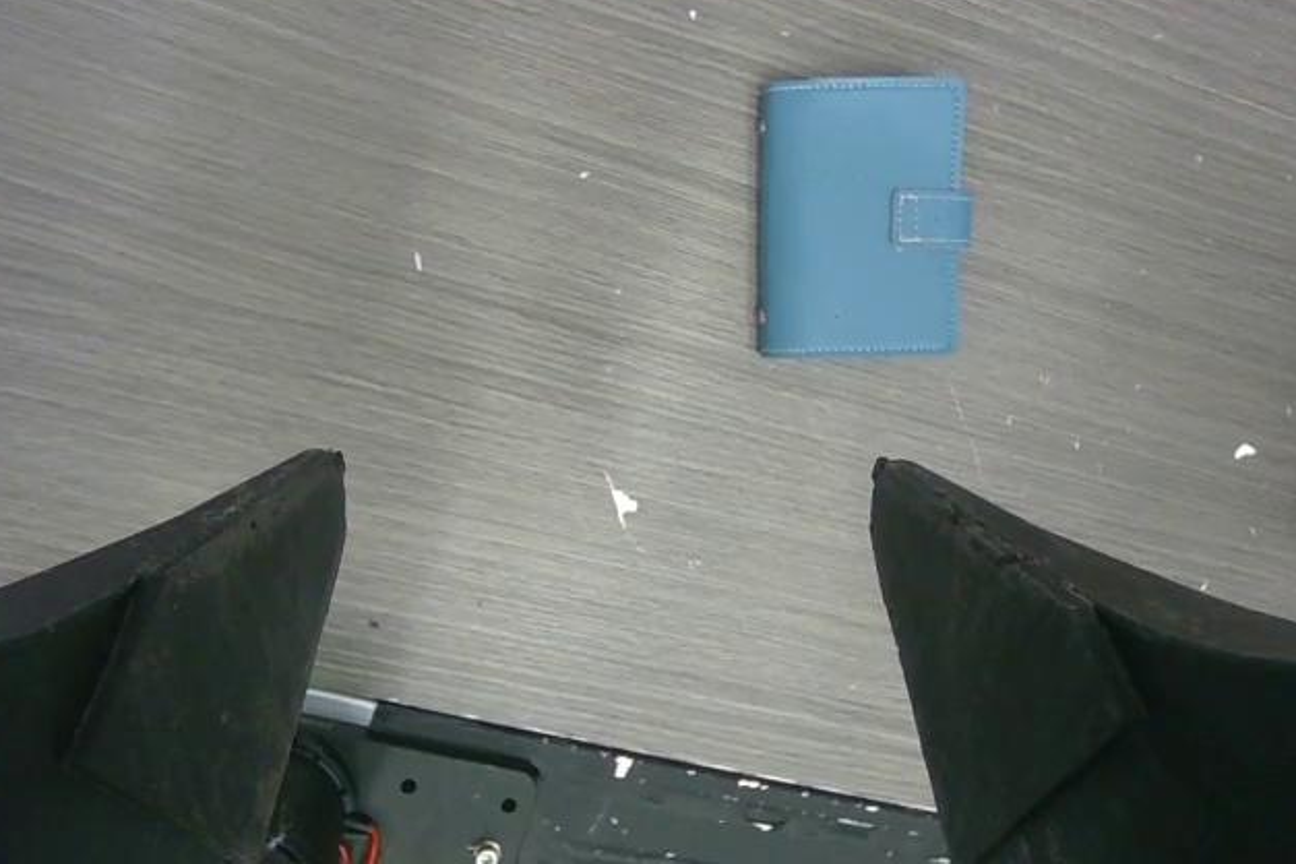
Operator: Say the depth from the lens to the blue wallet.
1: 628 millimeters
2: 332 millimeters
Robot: 2
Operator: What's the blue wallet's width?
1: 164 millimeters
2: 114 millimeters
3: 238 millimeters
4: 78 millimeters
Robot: 4
